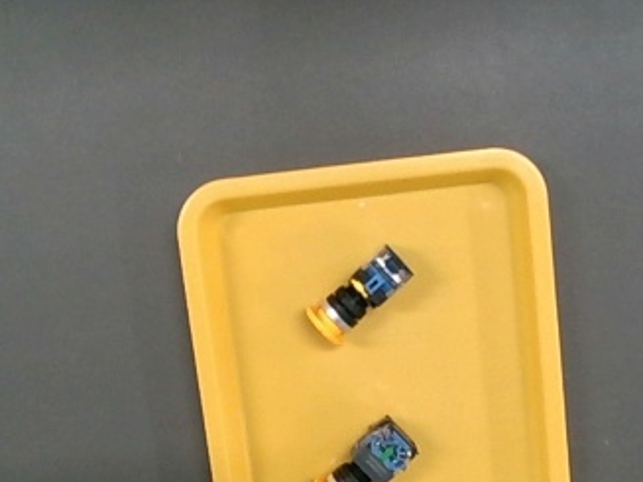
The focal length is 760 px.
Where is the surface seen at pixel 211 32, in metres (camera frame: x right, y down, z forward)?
(-0.081, -0.152, 0.579)

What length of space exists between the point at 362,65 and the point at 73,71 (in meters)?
0.22

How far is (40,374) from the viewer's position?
59.5 cm

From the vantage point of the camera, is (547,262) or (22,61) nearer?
(547,262)

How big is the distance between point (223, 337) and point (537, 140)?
0.28 meters

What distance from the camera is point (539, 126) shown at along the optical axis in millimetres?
567

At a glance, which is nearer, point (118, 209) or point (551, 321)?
point (551, 321)

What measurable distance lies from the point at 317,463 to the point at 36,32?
0.39 metres

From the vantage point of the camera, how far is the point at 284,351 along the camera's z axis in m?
0.58

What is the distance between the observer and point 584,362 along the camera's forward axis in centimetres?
57.0

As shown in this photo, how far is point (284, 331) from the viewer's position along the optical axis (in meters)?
0.58

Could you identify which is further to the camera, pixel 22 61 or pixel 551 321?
pixel 22 61

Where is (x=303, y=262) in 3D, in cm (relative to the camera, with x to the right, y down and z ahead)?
(-1.3, 1.7, 57.9)

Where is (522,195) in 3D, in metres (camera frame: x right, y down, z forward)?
(0.144, -0.032, 0.549)

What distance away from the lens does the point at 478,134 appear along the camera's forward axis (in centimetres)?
56.9

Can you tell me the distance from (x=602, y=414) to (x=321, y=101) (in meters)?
0.32

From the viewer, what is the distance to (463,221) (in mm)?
571

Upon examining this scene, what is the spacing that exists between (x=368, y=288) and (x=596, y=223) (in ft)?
0.59

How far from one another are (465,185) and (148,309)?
0.848 ft

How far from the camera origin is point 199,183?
58.3cm

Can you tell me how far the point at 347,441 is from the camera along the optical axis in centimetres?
58.2
